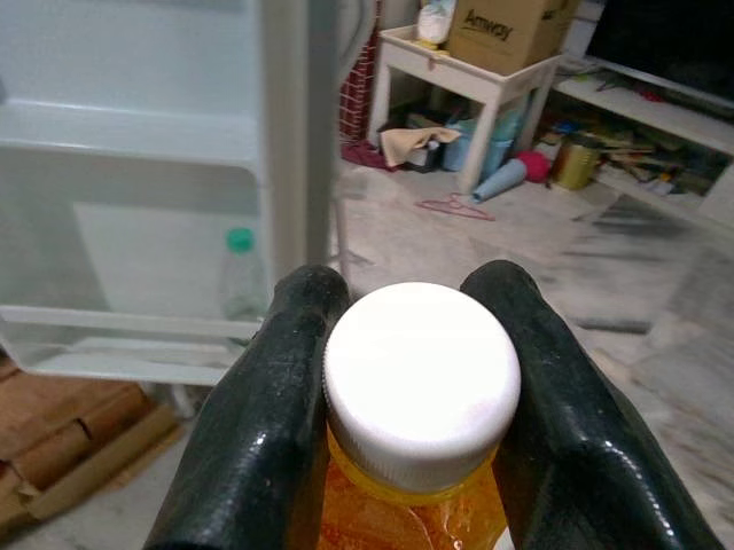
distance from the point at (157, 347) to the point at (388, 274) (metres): 0.723
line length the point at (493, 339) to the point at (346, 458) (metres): 0.028
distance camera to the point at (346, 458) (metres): 0.068
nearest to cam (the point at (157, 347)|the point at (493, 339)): point at (493, 339)
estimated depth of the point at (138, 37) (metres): 0.395
